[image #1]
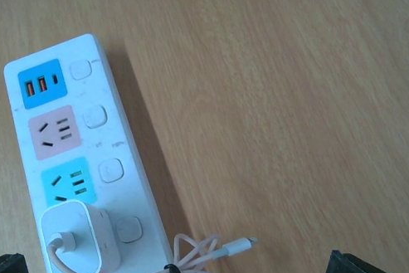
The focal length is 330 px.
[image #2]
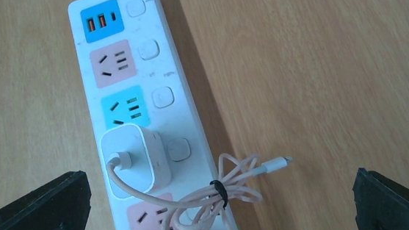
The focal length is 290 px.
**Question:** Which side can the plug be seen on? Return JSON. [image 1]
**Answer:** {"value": "left"}

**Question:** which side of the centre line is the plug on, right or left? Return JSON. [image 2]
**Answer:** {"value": "left"}

